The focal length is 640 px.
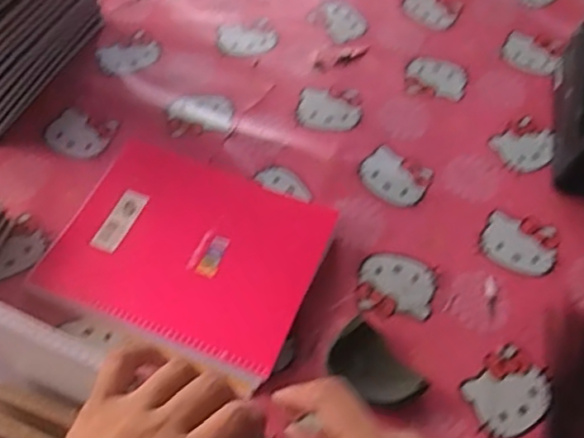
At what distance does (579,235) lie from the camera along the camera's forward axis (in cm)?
69.6

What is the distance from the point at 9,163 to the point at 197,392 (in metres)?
0.483

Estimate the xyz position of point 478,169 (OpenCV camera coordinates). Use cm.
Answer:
(21.7, -5.7, 74.4)

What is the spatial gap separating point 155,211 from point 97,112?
0.593 ft

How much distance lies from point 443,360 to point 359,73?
390mm

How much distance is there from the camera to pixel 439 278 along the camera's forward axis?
26.01 inches

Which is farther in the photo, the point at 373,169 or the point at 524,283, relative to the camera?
the point at 373,169

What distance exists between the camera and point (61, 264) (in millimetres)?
630

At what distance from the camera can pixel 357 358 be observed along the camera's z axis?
58.8cm

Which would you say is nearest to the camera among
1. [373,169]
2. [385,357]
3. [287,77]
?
[385,357]

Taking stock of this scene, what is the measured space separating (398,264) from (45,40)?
48.6 centimetres

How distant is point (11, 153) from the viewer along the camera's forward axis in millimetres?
729

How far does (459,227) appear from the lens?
698 mm

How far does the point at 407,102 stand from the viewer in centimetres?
80.4

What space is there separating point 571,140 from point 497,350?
256 millimetres

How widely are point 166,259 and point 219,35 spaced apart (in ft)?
1.195

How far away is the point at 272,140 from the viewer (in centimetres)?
75.4

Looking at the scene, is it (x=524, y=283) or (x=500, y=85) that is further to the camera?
(x=500, y=85)

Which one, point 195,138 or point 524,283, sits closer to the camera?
point 524,283

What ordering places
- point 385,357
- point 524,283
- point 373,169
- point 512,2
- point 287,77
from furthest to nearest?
point 512,2 > point 287,77 > point 373,169 > point 524,283 > point 385,357

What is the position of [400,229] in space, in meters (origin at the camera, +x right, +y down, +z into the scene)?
(0.117, 0.011, 0.693)

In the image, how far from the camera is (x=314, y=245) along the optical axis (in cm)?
65.4

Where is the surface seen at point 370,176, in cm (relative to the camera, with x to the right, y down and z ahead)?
(9.0, -4.9, 73.1)
